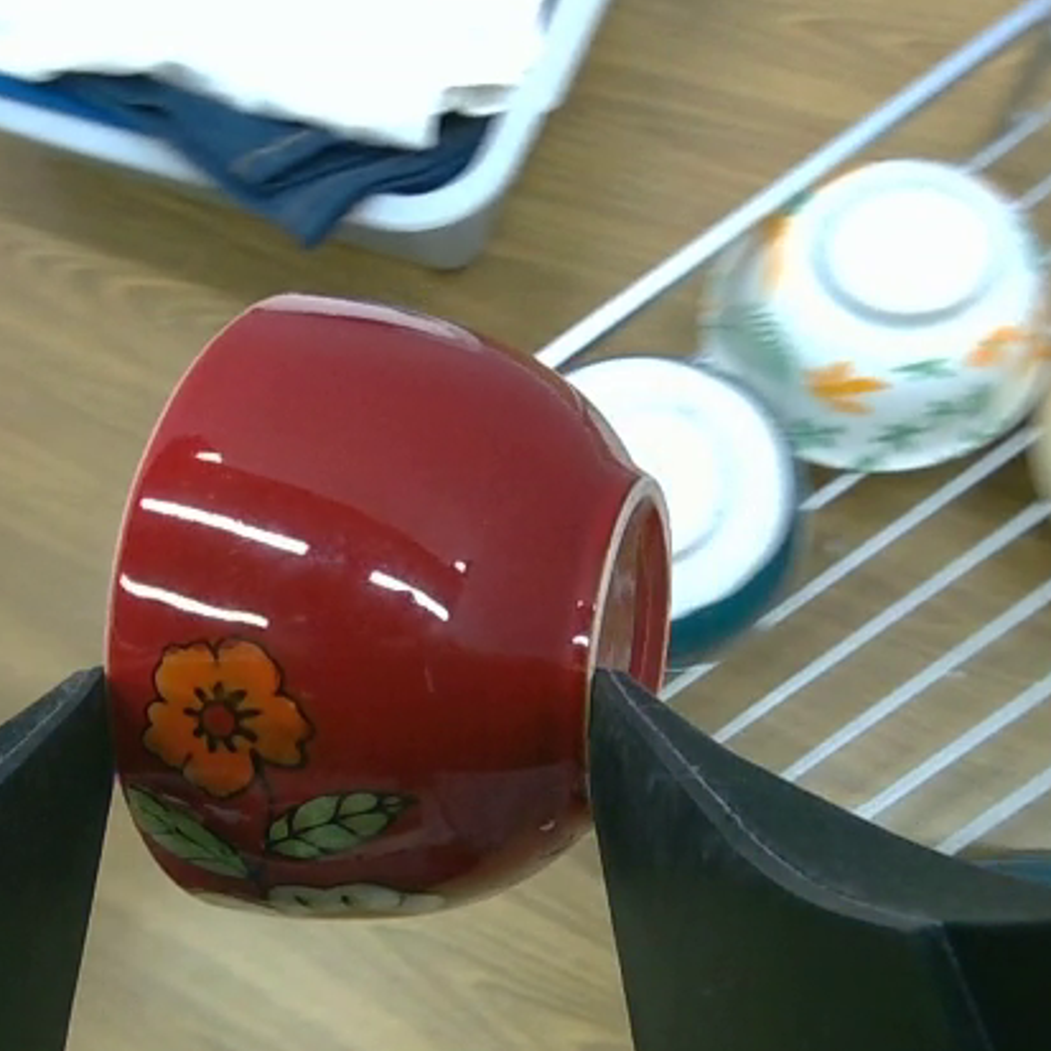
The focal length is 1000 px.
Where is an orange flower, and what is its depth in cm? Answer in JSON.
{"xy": [225, 716], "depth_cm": 14.0}
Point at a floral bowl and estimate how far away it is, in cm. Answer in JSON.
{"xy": [884, 281], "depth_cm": 32.0}
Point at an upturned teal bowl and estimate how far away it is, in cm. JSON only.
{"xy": [693, 472], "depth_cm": 31.1}
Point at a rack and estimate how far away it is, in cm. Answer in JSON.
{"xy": [897, 713], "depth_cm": 37.8}
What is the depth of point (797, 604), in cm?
39.5
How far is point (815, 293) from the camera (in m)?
0.331
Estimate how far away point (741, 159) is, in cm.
45.2
